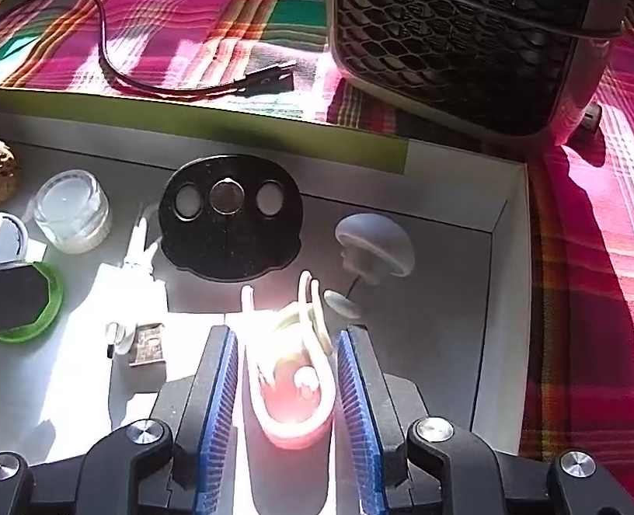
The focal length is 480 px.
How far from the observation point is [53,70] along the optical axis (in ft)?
0.76

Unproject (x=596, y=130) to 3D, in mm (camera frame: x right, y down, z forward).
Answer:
(129, -55, 186)

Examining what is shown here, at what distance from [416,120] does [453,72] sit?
0.03 m

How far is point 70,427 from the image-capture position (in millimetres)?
124

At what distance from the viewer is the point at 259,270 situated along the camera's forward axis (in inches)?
5.78

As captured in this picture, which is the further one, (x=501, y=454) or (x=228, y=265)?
(x=228, y=265)

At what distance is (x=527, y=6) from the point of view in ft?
0.42

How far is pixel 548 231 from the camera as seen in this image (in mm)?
163

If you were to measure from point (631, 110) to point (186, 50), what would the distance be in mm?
245

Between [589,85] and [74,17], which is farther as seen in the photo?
[74,17]

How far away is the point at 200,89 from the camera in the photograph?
0.678ft

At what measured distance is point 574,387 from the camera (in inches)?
5.20

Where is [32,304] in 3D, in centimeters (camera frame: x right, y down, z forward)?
(-7.8, 1.5, 11.6)

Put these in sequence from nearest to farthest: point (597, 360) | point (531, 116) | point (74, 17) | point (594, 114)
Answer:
point (597, 360) < point (531, 116) < point (594, 114) < point (74, 17)

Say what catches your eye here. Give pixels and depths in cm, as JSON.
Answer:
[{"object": "pink clip", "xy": [291, 398], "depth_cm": 12.3}]

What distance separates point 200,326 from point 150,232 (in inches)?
1.61

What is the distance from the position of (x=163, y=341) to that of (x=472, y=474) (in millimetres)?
102

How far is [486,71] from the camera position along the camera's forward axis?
0.507ft
